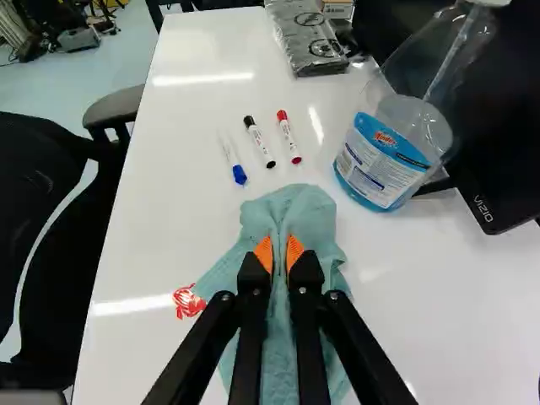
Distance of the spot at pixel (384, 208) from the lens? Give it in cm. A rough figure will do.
The camera is 27cm from the spot at pixel (384, 208).
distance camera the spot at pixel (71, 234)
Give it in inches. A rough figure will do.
It's about 19in away.
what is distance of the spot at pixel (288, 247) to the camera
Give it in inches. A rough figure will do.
About 6in.
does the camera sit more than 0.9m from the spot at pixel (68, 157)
No.
